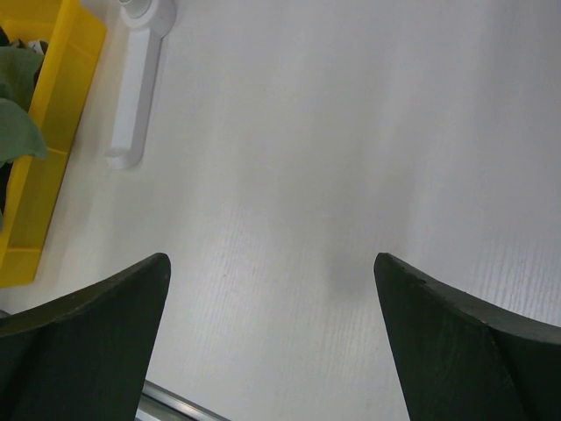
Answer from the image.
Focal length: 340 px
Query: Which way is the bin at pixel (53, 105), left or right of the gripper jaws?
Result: left
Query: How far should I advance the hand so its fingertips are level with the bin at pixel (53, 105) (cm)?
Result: 27
